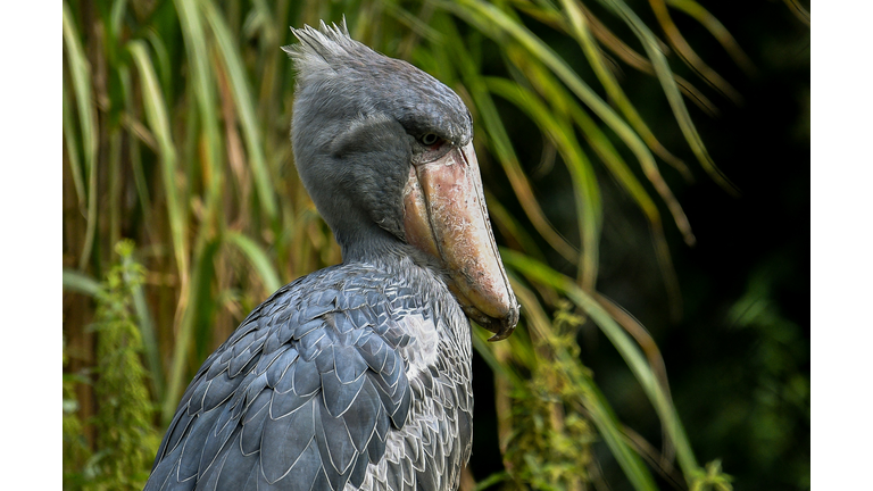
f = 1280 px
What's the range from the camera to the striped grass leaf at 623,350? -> 5.4 feet.
